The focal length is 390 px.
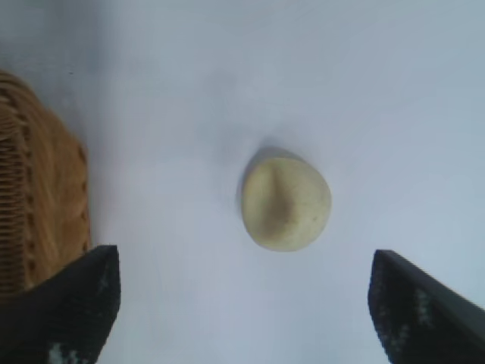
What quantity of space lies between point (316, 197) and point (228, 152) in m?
0.070

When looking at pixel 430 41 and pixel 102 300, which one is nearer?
pixel 102 300

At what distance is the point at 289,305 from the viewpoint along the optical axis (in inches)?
11.21

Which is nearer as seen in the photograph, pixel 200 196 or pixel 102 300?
pixel 102 300

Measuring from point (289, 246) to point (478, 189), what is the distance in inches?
5.24

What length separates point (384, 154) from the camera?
270 millimetres

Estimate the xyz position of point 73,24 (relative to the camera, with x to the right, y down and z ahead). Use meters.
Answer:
(-0.117, -0.107, 0.281)

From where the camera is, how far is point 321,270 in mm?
281

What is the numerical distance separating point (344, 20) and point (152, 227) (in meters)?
0.199

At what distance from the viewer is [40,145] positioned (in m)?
0.194

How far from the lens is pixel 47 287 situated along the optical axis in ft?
0.303

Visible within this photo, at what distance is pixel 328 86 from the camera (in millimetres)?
269

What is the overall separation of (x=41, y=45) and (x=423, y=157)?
0.280 m

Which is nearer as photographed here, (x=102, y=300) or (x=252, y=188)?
(x=102, y=300)

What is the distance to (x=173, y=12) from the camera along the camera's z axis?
275 mm

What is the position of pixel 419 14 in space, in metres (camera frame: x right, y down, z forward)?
(0.119, -0.105, 0.258)

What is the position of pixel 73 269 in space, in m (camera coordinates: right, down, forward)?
(-0.042, 0.024, 0.101)

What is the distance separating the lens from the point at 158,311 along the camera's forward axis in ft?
0.978

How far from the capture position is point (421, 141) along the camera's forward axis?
0.266m

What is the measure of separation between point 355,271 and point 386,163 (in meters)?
0.080

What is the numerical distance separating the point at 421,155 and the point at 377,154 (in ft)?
0.095
